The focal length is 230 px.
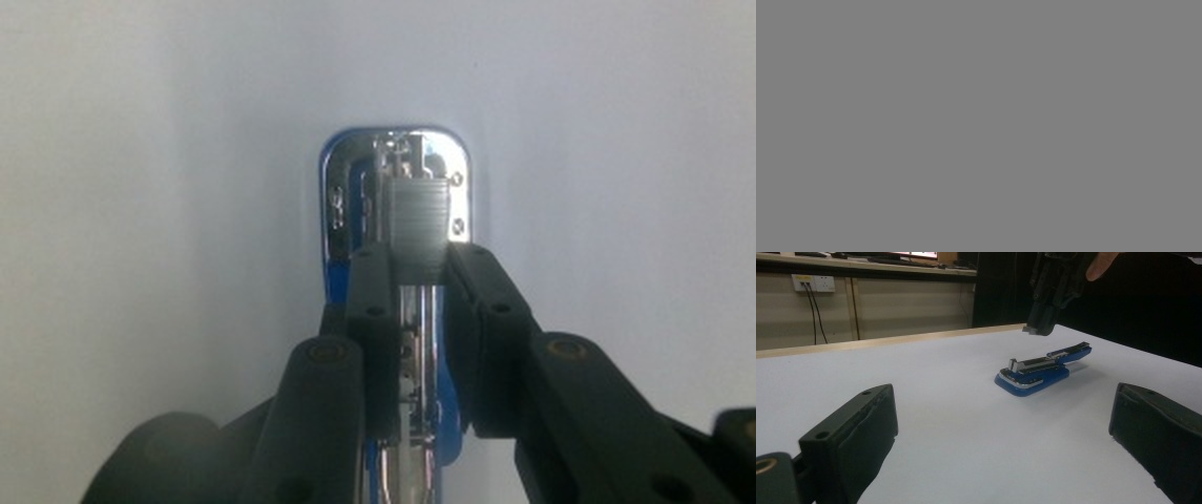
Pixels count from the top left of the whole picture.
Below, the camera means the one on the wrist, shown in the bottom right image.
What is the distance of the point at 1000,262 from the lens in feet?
4.104

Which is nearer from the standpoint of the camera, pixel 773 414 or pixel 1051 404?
pixel 773 414

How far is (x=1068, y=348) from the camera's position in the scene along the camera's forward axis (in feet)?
1.341

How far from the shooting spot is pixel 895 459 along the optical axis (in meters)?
0.195

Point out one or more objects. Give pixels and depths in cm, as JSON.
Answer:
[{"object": "blue stapler", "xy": [1042, 367], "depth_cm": 34.5}, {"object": "white counter", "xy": [930, 382], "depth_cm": 31.3}]

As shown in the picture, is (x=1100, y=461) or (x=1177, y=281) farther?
(x=1177, y=281)

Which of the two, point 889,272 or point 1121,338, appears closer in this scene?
point 1121,338

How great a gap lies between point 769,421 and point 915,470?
0.156m

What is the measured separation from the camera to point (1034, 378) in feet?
1.066

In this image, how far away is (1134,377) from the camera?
0.412 m

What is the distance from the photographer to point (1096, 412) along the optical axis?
29.5 cm

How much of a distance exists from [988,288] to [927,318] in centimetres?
44.5

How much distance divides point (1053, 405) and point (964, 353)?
193mm

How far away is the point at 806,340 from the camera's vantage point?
1171mm

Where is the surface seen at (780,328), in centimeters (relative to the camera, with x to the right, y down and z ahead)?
(-95.7, -24.2, 109.2)

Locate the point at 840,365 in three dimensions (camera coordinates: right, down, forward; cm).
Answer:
(-19.9, -1.8, 32.6)

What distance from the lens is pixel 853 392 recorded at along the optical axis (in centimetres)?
27.4

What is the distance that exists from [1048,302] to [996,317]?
112.2cm
